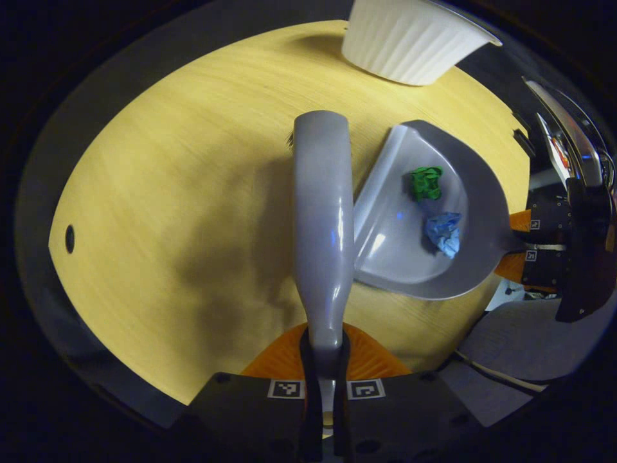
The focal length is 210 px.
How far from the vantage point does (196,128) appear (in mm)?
205

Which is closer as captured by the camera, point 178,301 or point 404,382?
point 404,382

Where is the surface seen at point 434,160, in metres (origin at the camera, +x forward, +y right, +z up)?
(0.211, 0.157, 0.105)

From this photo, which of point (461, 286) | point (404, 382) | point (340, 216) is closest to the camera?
point (404, 382)

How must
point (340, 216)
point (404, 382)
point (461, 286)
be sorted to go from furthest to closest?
point (461, 286)
point (340, 216)
point (404, 382)

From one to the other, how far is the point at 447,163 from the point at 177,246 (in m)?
0.348

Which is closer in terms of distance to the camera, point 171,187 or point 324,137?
point 324,137

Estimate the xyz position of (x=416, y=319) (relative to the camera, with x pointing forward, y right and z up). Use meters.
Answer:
(0.205, 0.129, -0.123)

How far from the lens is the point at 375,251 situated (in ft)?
0.664

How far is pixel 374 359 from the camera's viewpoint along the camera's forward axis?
0.085 meters

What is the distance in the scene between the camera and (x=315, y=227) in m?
0.104

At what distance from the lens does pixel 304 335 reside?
11.5cm

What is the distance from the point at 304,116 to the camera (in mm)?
109

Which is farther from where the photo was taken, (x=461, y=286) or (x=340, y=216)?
(x=461, y=286)

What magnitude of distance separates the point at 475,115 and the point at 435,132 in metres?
0.204

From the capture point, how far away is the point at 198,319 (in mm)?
190

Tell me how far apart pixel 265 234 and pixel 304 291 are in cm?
11.1

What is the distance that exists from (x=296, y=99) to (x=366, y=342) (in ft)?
0.975

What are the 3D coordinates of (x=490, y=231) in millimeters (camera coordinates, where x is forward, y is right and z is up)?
(182, 225, 1)

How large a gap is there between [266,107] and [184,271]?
0.240 meters

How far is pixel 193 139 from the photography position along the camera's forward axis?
0.204 m

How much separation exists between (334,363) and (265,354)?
4.0cm

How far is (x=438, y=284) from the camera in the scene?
0.187m
